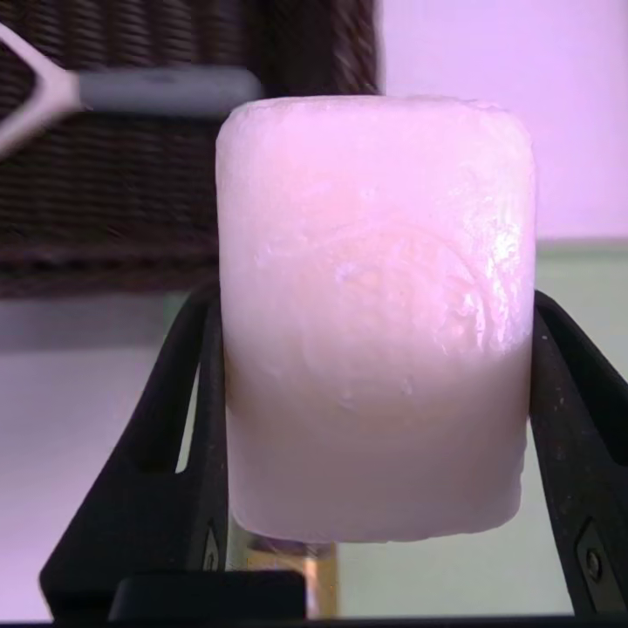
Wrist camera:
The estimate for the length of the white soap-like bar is nine centimetres.
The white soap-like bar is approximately six centimetres in width.
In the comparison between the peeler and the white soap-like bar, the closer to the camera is the white soap-like bar.
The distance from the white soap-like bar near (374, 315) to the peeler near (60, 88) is twenty-three centimetres.
